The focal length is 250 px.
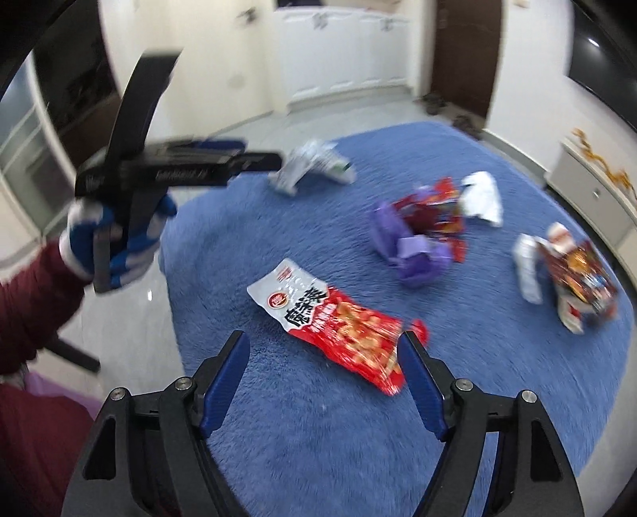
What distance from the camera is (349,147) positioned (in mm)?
351

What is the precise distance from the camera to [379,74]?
5.855 ft

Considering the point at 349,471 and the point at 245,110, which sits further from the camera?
the point at 245,110

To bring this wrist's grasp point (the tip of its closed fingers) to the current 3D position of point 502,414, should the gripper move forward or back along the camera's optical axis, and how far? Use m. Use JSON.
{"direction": "back", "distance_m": 0.075}

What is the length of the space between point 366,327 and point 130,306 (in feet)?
3.987

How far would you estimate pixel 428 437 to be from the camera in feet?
0.455

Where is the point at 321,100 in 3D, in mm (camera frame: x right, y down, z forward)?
(-19, -1474, 1755)

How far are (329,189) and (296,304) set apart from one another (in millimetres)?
161

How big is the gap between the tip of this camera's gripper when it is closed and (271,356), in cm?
7.6

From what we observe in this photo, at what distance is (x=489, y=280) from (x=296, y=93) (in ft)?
6.673

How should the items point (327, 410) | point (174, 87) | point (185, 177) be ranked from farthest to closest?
1. point (174, 87)
2. point (327, 410)
3. point (185, 177)

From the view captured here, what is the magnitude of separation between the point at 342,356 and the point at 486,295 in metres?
0.151

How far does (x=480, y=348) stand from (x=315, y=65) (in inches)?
84.60

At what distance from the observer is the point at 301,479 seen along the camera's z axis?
128mm

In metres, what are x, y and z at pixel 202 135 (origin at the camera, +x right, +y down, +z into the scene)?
(-0.965, -1.086, 1.572)

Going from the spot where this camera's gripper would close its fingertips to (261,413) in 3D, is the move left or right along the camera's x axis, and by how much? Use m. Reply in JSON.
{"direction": "left", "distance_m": 0.048}

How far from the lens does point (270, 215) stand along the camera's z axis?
271 millimetres

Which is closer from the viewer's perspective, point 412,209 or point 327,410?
point 327,410

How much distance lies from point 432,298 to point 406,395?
8.8 cm

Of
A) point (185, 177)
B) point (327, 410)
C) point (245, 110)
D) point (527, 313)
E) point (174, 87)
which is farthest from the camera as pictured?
point (245, 110)

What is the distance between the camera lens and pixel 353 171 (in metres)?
0.309

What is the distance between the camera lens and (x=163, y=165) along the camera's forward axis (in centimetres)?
11.5

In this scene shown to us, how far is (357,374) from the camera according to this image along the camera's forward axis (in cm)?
17.3

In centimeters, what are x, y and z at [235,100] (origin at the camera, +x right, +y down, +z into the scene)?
(-69.4, -135.1, 150.7)

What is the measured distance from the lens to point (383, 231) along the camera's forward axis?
8.76 inches

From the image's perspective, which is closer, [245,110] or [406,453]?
[406,453]

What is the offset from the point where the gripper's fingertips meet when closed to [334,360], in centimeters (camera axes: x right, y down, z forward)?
(0.7, 2.9, 4.1)
